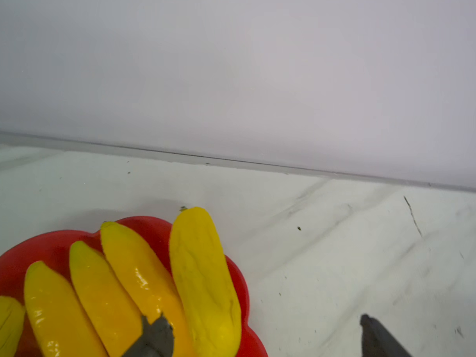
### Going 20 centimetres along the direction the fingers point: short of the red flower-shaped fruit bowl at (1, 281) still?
no

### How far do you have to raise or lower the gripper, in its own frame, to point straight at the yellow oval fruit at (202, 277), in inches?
down: 3 inches

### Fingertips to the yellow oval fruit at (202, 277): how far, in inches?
5 inches

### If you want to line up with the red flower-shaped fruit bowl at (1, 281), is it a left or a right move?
left

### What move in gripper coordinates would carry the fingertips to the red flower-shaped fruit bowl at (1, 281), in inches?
left: 8 inches, down: 3 inches, forward: 4 inches

